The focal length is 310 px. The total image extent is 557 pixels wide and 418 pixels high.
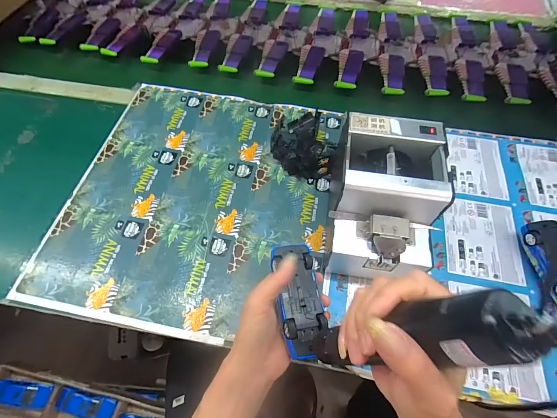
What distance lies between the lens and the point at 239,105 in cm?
61.9

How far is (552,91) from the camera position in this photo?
0.640m

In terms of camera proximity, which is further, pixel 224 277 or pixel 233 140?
pixel 233 140

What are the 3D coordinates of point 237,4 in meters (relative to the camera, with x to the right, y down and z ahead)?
(-0.103, -0.514, 0.776)

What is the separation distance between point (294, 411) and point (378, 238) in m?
0.806

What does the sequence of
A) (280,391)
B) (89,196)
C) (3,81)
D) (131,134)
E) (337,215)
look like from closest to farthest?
(337,215), (89,196), (131,134), (3,81), (280,391)

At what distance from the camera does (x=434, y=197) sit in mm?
351

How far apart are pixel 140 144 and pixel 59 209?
0.558 feet

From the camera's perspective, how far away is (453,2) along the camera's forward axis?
870mm

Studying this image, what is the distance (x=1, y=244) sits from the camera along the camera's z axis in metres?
0.473

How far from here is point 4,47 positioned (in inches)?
26.90

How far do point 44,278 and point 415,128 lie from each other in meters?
0.551

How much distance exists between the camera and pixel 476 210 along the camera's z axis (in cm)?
50.3

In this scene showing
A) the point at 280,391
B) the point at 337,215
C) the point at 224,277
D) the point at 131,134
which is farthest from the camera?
the point at 280,391

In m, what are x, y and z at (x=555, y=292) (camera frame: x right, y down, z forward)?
(0.368, 0.111, 0.411)

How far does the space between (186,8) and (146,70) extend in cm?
20.5

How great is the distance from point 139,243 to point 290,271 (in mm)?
260

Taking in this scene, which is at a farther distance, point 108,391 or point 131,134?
point 108,391

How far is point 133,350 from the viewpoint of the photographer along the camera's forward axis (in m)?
0.877

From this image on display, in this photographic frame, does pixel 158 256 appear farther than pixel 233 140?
No

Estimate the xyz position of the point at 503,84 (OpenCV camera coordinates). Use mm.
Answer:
(463, -256, 636)

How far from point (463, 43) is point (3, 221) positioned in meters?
0.971

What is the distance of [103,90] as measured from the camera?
24.63 inches
